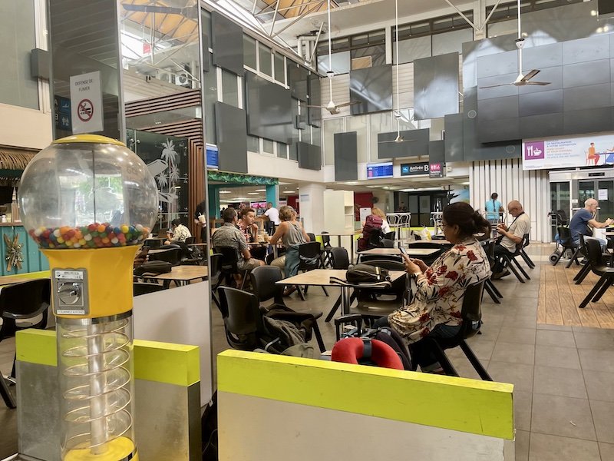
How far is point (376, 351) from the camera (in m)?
1.668
